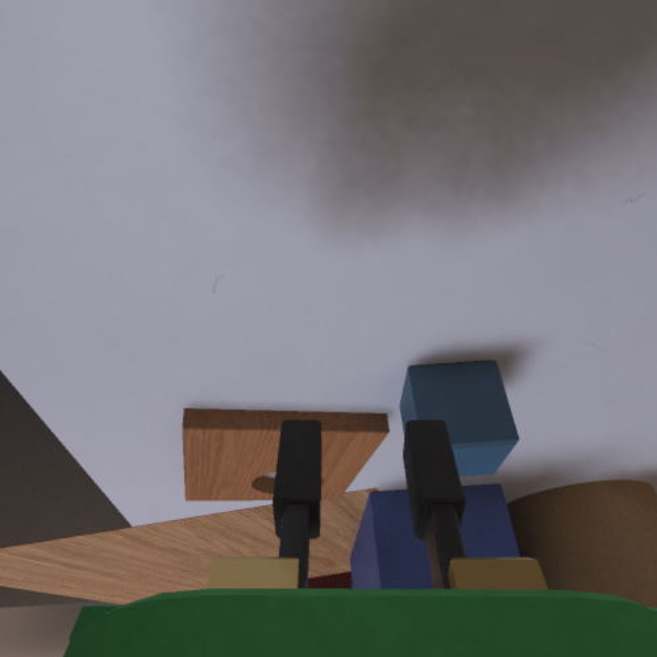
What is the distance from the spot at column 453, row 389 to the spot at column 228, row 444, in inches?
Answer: 4.5 inches
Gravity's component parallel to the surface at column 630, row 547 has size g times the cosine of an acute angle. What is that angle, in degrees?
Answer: 1 deg
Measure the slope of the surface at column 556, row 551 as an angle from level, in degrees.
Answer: 89 deg
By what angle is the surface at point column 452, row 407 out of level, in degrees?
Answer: 90 deg
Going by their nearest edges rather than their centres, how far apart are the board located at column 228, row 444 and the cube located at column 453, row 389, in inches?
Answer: 0.5 inches
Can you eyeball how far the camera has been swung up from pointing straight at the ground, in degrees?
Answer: 56 deg
